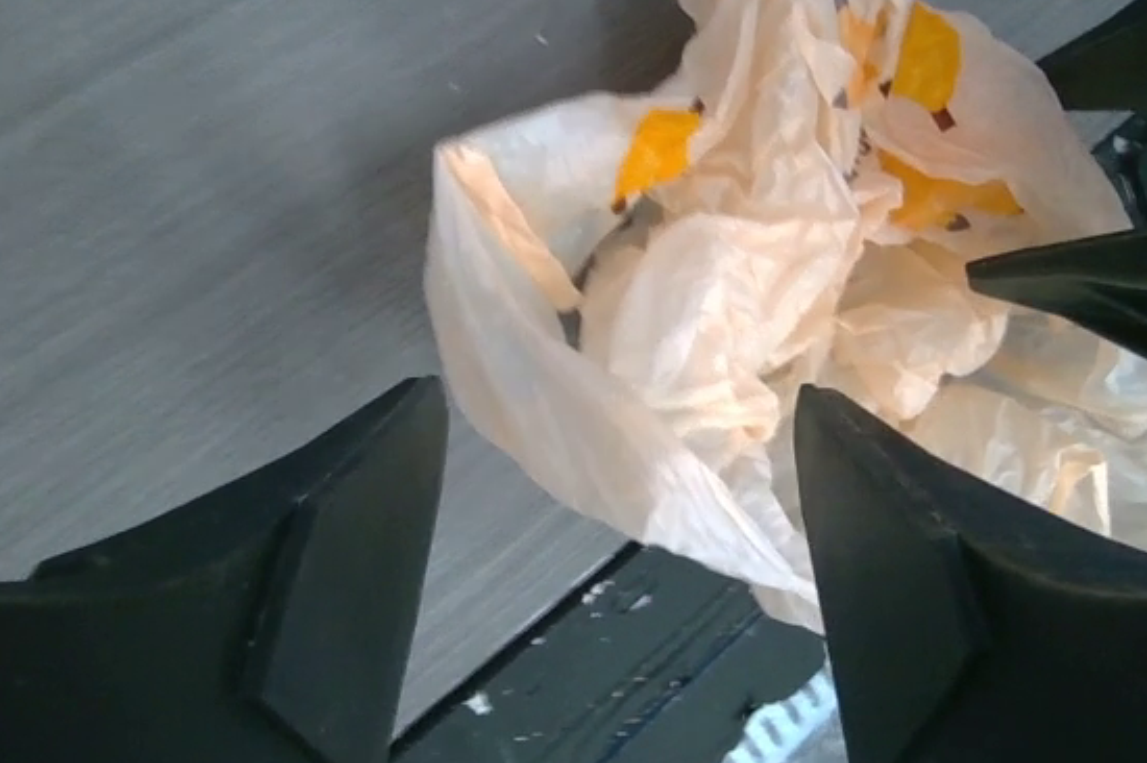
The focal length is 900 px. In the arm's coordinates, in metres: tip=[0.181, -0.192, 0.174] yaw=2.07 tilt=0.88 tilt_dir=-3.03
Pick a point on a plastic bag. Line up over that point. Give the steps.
Plastic bag: at (708, 238)
Where the gripper would land: (507, 348)
Error right in the picture: about 0.051 m
Error up in the picture: about 0.024 m
Picture right, in the arm's axes = (cos(yaw), sin(yaw)) = (cos(2.07), sin(2.07)) = (-0.479, 0.878)
Picture up, in the arm's axes = (-sin(yaw), cos(yaw)) = (-0.878, -0.479)
Move = error right * picture right + error up * picture up = 0.051 * (-0.479, 0.878) + 0.024 * (-0.878, -0.479) = (-0.046, 0.033) m
Target = tip + move = (0.181, -0.192) + (-0.046, 0.033) = (0.135, -0.159) m
Length of the move = sqrt((-0.046)^2 + 0.033^2) = 0.057 m
Already lined up (within 0.02 m)? 0.057 >= 0.02, so no
